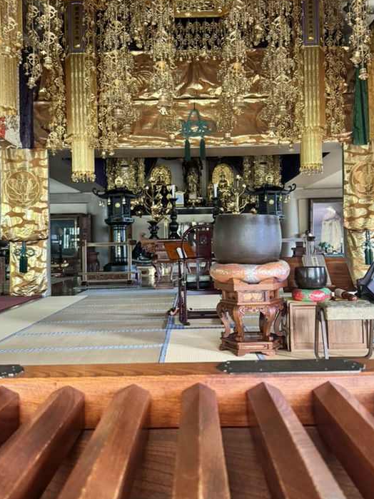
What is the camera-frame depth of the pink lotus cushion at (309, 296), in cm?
332.2
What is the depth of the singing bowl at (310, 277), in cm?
335.2
